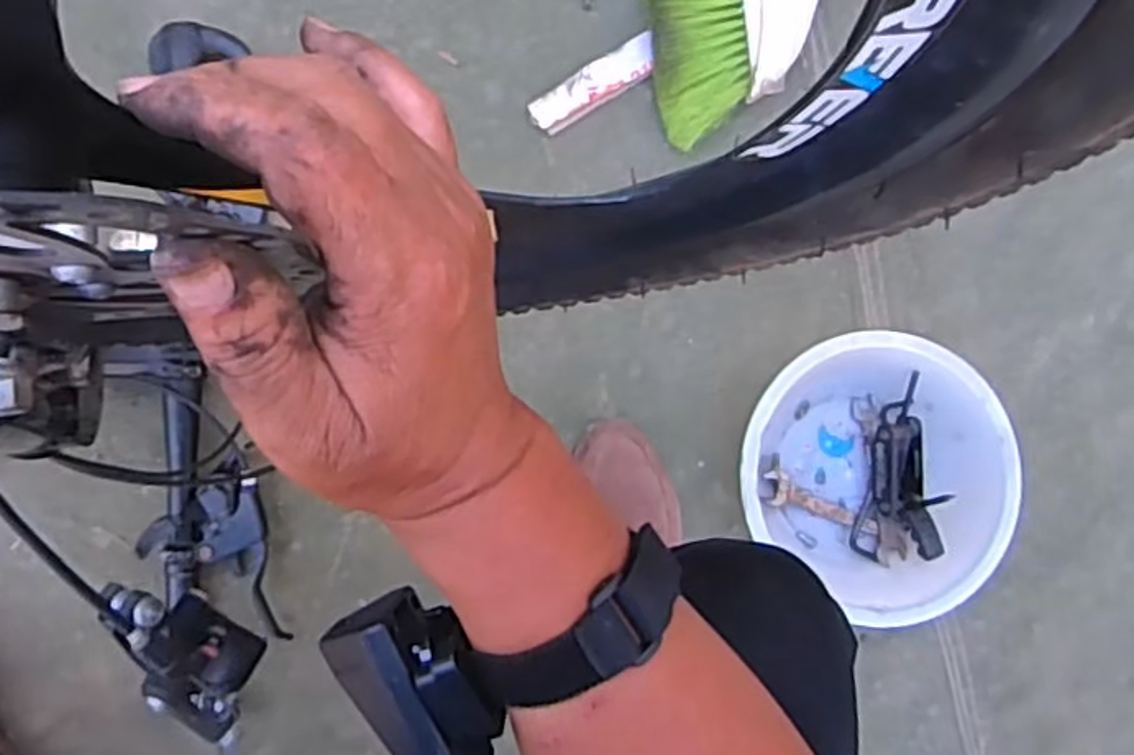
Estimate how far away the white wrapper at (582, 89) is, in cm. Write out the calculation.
Edges: (532, 122), (653, 48)
Physical span ~ 13.5 cm
Span in pixels = sqrt((653 - 532)**2 + (122 - 48)**2) = 142 px
Focal length ~ 930 px
Distance = focal length * physical span / span in pixels = 930 * 13.5 / 142 = 88.4 cm
